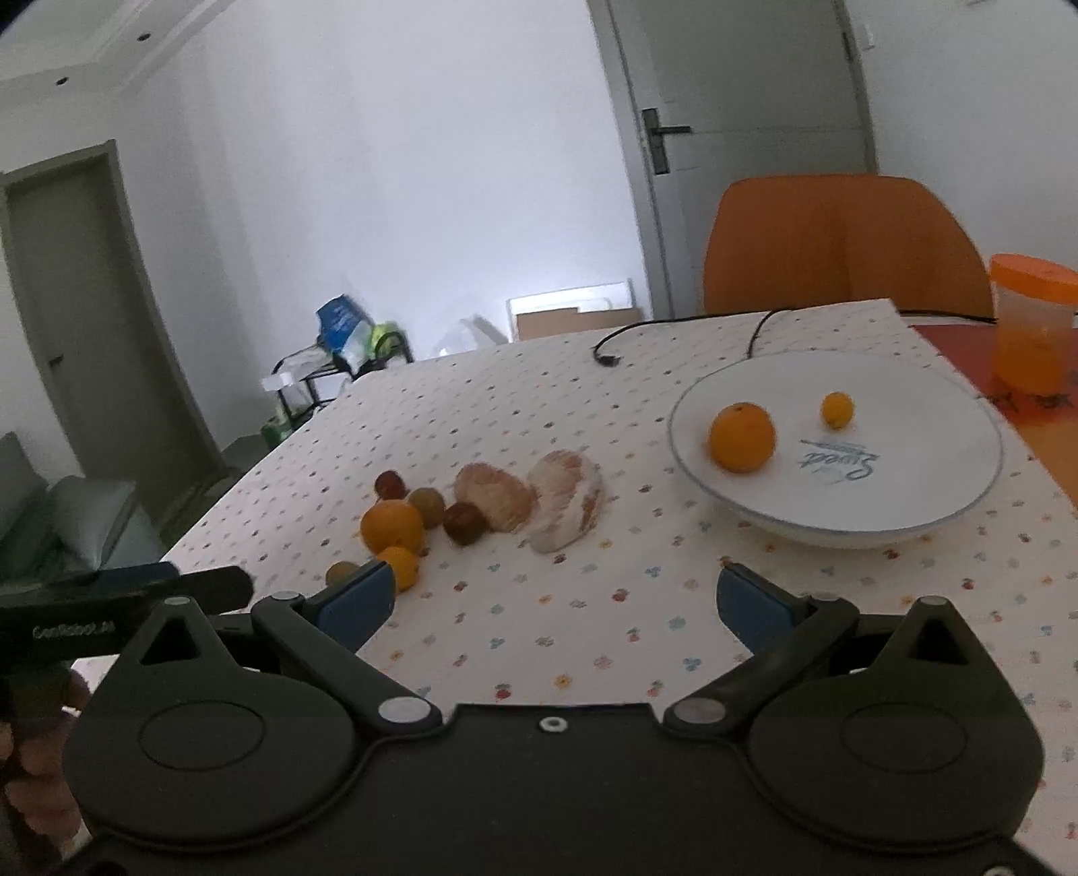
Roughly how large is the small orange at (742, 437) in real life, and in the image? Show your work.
True size ≈ 4.0 cm
Edge pixels: (742, 403), (742, 473)
Size in pixels = 473 - 403 = 70 px
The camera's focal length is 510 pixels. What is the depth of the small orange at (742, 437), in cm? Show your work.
Distance = focal length * true size / size in pixels = 510 * 4.0 / 70 = 29.1 cm
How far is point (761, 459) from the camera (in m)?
0.268
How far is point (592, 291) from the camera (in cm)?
168.3
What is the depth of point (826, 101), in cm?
115.8
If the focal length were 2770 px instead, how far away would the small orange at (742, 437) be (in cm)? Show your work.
Distance = focal length * true size / size in pixels = 2770 * 4.0 / 70 = 158.3 cm
